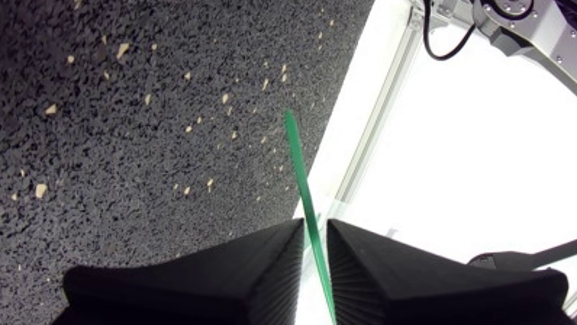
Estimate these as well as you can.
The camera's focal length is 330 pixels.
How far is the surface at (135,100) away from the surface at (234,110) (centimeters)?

approx 7.5 centimeters

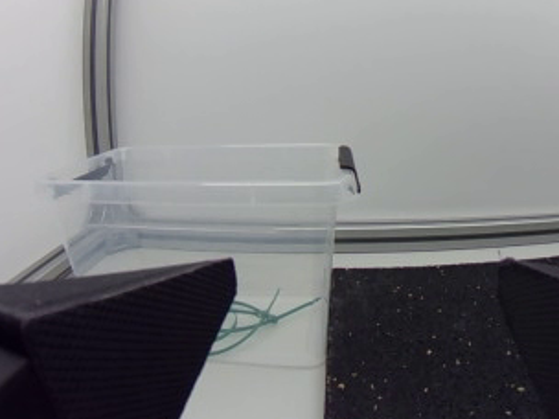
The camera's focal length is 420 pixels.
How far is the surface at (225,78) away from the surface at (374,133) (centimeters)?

approx 23.8 centimeters

